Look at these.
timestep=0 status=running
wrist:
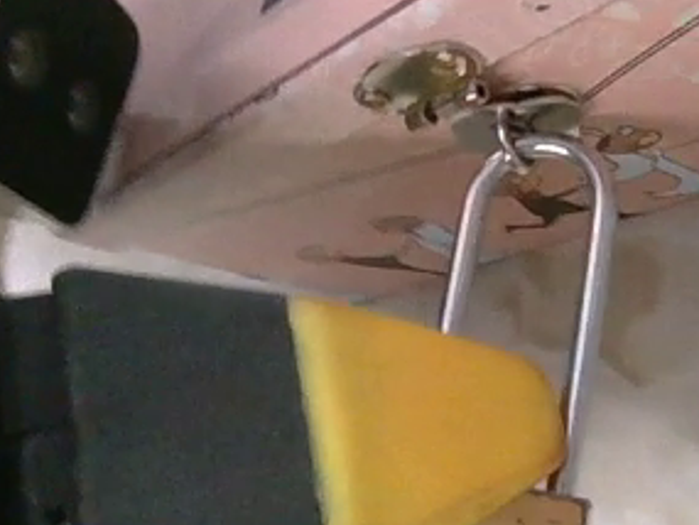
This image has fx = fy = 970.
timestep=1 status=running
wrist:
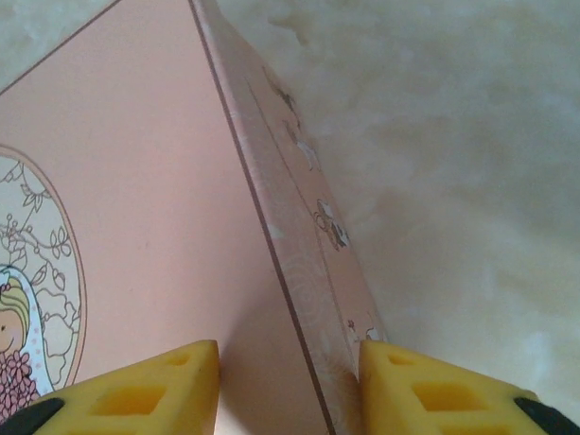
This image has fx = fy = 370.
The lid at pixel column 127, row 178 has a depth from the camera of 11.0 centimeters.
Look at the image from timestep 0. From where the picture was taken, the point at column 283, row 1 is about 15.9 centimeters away.
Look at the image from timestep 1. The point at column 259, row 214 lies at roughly 9.2 centimeters from the camera.
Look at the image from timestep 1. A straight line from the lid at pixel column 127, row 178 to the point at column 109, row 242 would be 2.0 centimeters long.
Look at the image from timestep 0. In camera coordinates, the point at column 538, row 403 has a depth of 12.9 centimeters.
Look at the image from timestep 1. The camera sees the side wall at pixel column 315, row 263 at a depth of 10.8 centimeters.
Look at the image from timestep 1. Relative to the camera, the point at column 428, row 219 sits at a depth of 15.8 centimeters.
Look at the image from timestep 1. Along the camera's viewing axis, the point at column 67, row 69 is 12.5 centimeters out.
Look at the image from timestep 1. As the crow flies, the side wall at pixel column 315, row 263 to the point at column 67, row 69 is 10.6 centimeters.
